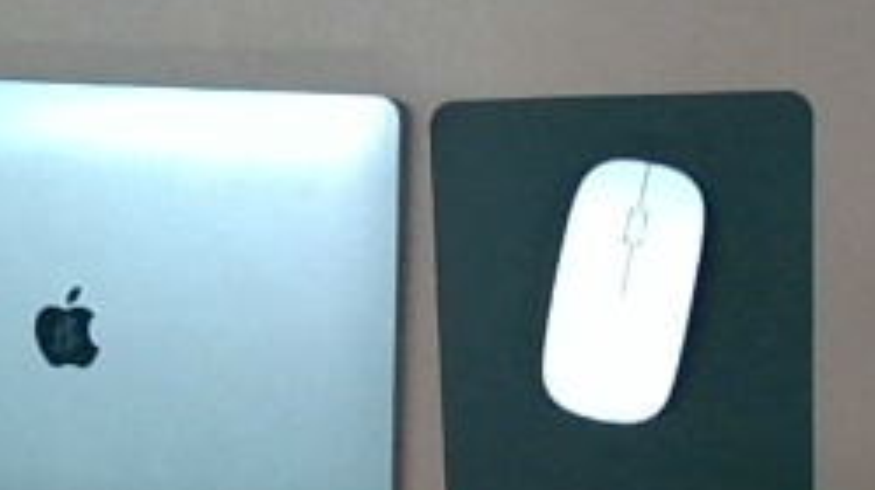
Looking at this picture, how long is the mouse? Reply in plain English. Answer: 4.5 inches, roughly.
3 inches: is the mouse wider than that? Answer: no
From the camera, how far is the mouse? Reply in plain English. Answer: The mouse sits about 22.5 inches away.
